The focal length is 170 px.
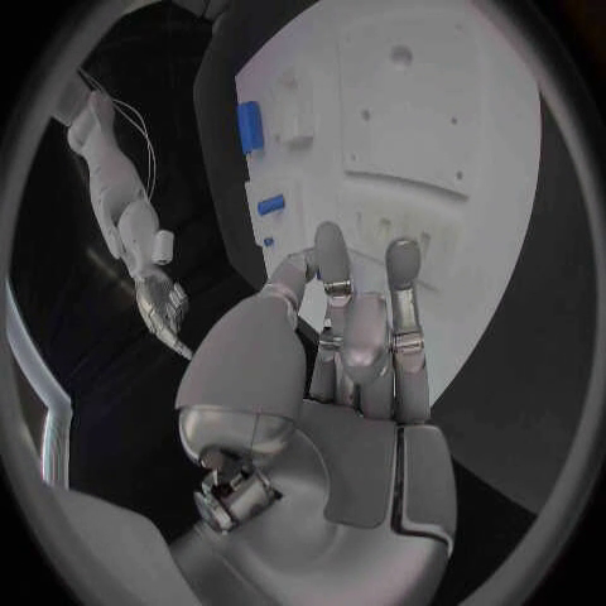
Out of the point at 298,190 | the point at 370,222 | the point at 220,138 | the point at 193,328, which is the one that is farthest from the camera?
the point at 193,328

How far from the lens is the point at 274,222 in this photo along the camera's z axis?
24.2cm

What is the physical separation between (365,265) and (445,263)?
0.260ft

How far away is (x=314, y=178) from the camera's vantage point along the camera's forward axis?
6.77 inches

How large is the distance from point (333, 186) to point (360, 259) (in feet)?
0.220

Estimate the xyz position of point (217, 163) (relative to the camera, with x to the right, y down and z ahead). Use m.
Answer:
(-0.205, -0.266, 0.324)

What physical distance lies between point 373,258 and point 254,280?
30.5cm

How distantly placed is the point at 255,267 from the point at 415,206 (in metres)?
0.323

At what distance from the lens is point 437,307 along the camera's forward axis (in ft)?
0.429

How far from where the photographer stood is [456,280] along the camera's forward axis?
110 millimetres

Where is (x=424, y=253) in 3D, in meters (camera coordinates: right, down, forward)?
(0.099, -0.034, 0.120)

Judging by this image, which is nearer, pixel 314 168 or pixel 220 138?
pixel 314 168

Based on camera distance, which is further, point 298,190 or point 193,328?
point 193,328

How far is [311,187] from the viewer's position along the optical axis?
0.594 feet

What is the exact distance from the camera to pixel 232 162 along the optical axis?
10.98 inches

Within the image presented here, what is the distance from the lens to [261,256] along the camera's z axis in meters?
0.332

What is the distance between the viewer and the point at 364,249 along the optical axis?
0.161 meters

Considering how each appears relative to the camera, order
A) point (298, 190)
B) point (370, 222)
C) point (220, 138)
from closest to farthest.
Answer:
point (370, 222), point (298, 190), point (220, 138)

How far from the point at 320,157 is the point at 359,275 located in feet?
0.364

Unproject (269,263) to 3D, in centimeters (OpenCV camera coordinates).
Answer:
(-6.4, -6.0, 30.4)

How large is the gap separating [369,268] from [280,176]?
0.152 metres

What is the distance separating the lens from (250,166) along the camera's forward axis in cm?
24.4

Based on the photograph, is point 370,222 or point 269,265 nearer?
point 370,222
